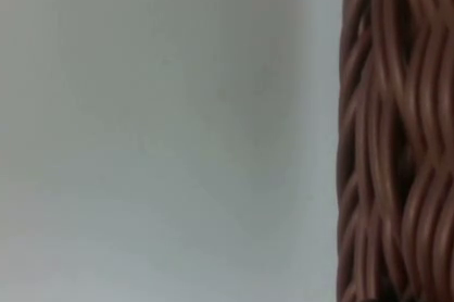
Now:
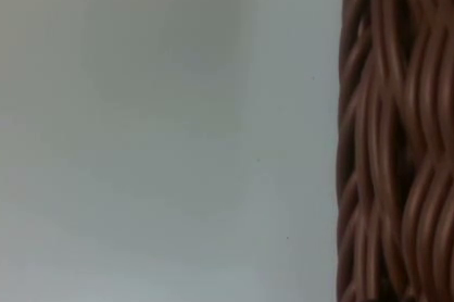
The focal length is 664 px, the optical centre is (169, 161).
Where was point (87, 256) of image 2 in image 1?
out of view
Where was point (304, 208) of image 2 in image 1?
[169, 227]
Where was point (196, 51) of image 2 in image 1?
out of view
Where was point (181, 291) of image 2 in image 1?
out of view
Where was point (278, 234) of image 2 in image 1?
[137, 265]
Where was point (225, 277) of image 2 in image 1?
out of view
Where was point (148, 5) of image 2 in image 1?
out of view
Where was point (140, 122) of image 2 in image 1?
out of view
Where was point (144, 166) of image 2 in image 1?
out of view
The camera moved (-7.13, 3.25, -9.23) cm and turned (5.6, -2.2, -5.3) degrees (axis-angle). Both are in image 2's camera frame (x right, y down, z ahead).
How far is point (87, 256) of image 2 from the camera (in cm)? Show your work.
In image 1: out of view, so can't triangulate
Depth ≈ 33.7 cm
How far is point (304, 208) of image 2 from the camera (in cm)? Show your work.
In image 1: (169, 227)
Lens distortion: small
Corrected for the turn = (169, 227) rotated by (-5.6, 2.2, 5.3) degrees = (185, 294)
Parallax in x = 185 - 304 = -119 px
Pixels from centre = 185 - 169 = 16 px
Depth = (focal length × move right - pixels from centre × move ahead) / parallax = (664 × (-7.13) - 16 × (-9.23)) / (-119) = (-4734.32 - (-147.68)) / (-119) = -4586.64 / (-119) = 38.5 cm
